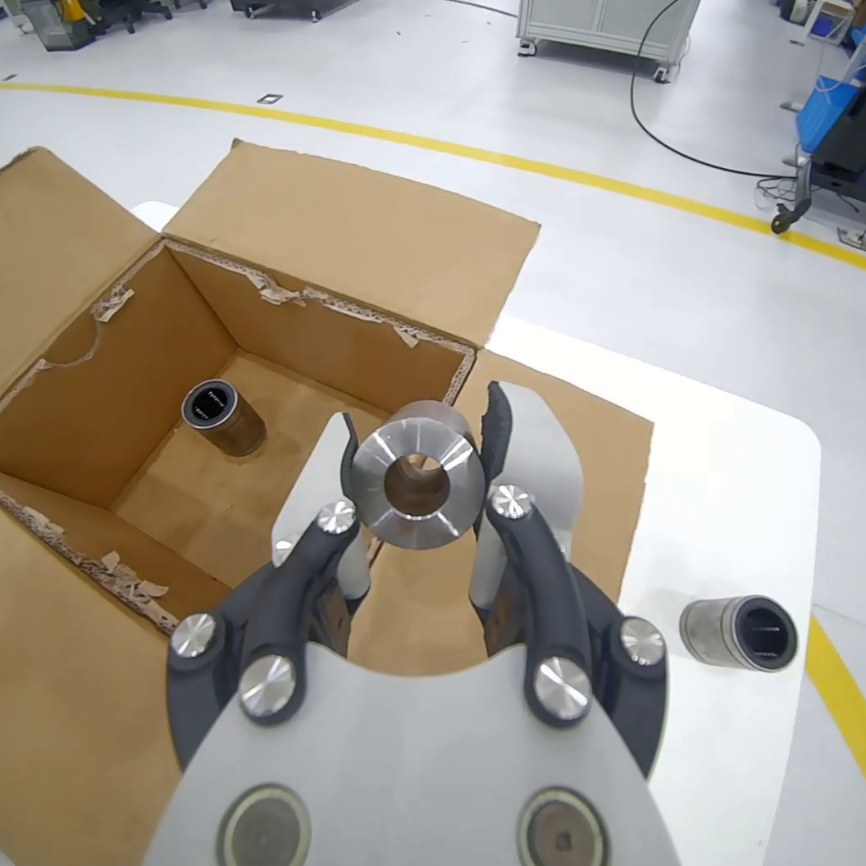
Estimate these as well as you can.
Could you tell me whether the short steel cylinder at pixel (214,407) would fit into a gap 65 millimetres wide? (Y/N)
Y
how long is the short steel cylinder at pixel (214,407)
81 millimetres
Let me know the depth of the short steel cylinder at pixel (214,407).
374 millimetres
